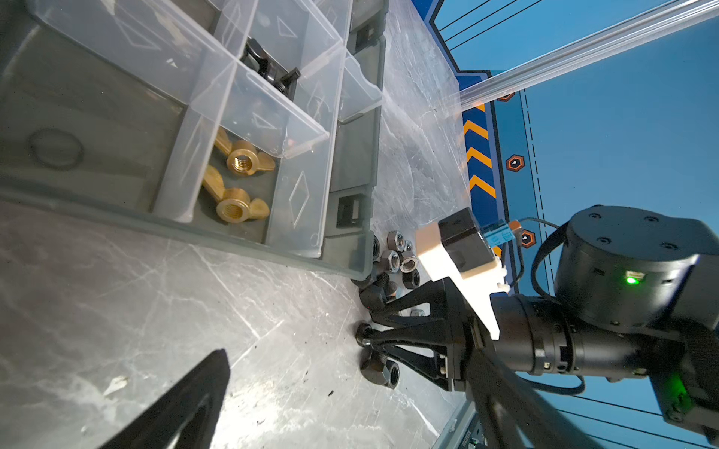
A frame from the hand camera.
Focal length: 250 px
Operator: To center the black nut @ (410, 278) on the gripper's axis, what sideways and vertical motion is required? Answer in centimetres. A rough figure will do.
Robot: right by 8; down by 12
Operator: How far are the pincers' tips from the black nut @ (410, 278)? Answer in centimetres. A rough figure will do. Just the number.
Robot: 25
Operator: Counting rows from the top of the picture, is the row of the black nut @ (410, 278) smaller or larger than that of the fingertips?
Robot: smaller
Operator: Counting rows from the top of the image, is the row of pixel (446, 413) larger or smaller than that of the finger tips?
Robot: larger
